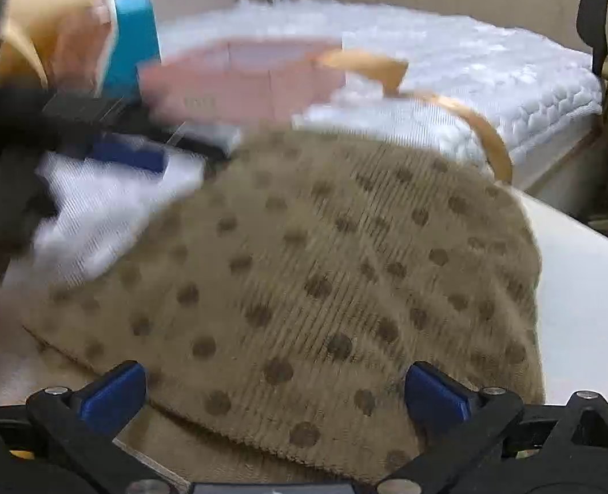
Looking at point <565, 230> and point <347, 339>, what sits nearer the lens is point <347, 339>.
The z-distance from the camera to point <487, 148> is 45.4 cm.
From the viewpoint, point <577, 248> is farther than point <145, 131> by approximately 5.2 cm.
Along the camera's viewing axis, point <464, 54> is 74.8 cm out.
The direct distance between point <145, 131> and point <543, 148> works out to 60.4 cm.
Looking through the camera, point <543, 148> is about 57.8 cm away.
